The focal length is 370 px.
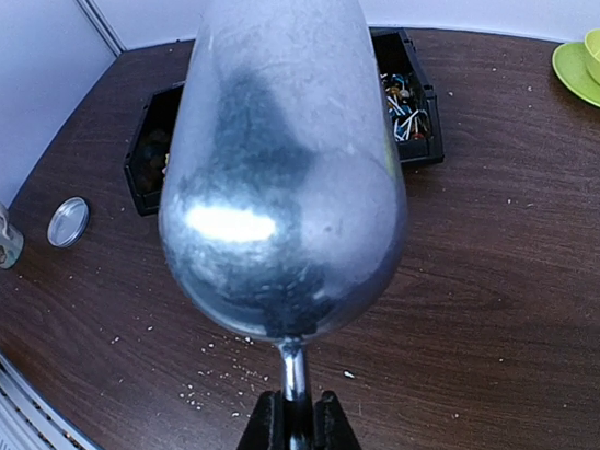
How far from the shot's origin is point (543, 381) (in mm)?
252

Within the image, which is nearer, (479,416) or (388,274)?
(388,274)

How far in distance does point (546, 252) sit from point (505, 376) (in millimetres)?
126

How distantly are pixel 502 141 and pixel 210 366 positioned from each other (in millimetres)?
399

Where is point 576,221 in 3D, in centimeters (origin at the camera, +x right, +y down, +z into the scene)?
(28.3, 0.0, 30.7)

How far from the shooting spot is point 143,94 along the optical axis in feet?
2.10

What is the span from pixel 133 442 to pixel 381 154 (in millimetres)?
394

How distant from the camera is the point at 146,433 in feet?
1.05

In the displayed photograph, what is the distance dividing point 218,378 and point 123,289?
17.7cm

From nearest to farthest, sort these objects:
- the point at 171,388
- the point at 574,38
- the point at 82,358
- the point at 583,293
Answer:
the point at 583,293, the point at 171,388, the point at 82,358, the point at 574,38

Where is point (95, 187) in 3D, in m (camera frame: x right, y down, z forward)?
(-0.330, -0.057, 0.537)

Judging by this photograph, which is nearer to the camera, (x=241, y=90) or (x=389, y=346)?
(x=241, y=90)

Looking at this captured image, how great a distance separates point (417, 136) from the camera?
396 millimetres

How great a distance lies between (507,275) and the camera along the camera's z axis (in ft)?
1.01

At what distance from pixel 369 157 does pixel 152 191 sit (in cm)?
43.2

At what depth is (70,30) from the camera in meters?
0.70

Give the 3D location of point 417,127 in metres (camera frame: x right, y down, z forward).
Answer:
(0.135, -0.110, 0.401)

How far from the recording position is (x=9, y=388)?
38.8 centimetres

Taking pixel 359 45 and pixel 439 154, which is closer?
pixel 359 45

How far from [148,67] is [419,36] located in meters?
0.55

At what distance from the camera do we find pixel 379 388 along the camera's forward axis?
0.964ft

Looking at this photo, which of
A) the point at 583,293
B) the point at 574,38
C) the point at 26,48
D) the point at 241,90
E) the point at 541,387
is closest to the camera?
the point at 241,90

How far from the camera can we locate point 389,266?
0.253 ft
